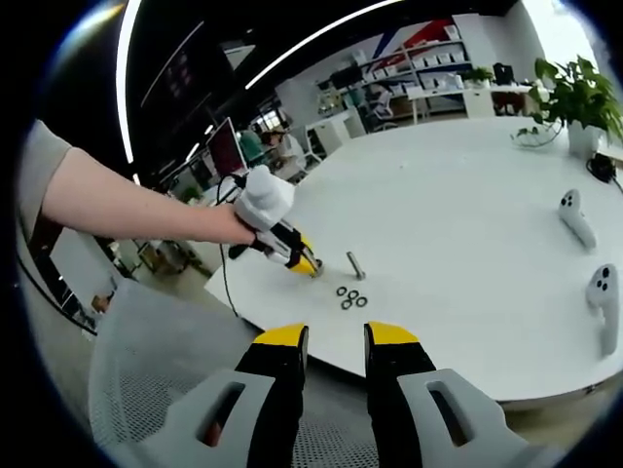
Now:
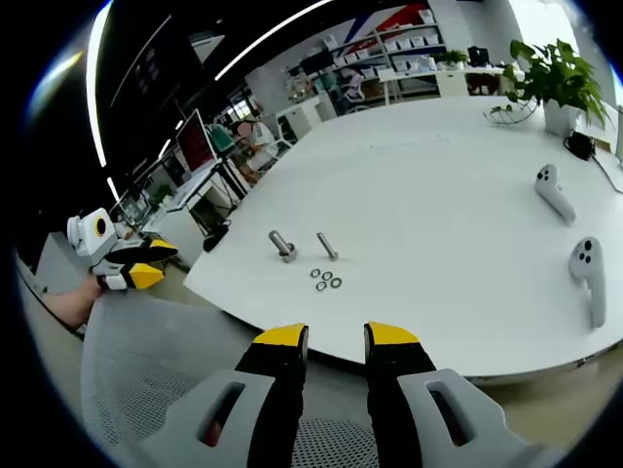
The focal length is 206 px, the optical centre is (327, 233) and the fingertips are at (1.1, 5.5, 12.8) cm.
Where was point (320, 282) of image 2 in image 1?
[346, 300]
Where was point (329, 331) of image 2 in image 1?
[350, 348]
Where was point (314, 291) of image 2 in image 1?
[339, 309]
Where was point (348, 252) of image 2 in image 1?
[375, 271]
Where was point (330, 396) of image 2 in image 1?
[339, 408]
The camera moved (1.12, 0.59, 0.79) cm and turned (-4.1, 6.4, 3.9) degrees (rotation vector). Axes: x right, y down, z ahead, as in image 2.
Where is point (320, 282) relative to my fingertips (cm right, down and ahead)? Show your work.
Same point in image 1: (346, 300)
Lens distortion: small
With the camera's turn undone = (346, 300) rotated by (4.1, -6.4, -3.9) degrees = (327, 283)
Shift in x = 327 - 320 = 7 px, too small to triangulate
Depth by eye ≈ 32.9 cm
Right of the camera = (x - centre x) · depth / focal length = (320 - 327) · 32.9 / 206 = -1.1 cm
Down from the camera = (y - centre y) · depth / focal length = (282 - 233) · 32.9 / 206 = 7.8 cm
Offset = (right, down, depth) - fingertips = (-1.1, 7.8, 32.9) - (1.1, 5.5, 12.8) = (-2.2, 2.3, 20.1) cm
Would the fingertips close on that exact spot? no
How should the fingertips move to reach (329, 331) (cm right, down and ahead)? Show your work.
Same point in image 1: (350, 348)
Lens distortion: too large to triangulate
Depth by eye ≈ 26.2 cm
Right of the camera ≈ 0.3 cm
Down from the camera ≈ 13.4 cm
Offset = (right, down, depth) - fingertips = (0.3, 13.4, 26.2) - (1.1, 5.5, 12.8) = (-0.8, 7.9, 13.4) cm
Would the fingertips close on that exact spot? no
